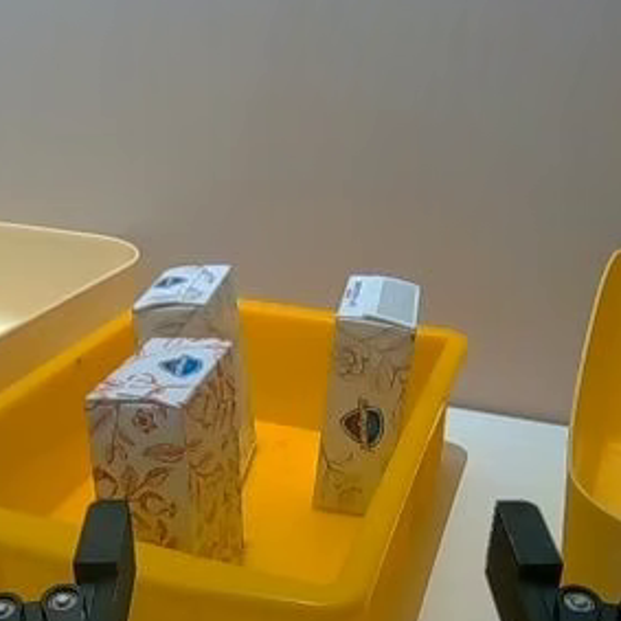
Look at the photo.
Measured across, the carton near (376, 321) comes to 3.4 centimeters.
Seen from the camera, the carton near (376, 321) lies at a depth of 37.0 centimeters.
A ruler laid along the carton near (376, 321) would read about 11.1 centimeters.
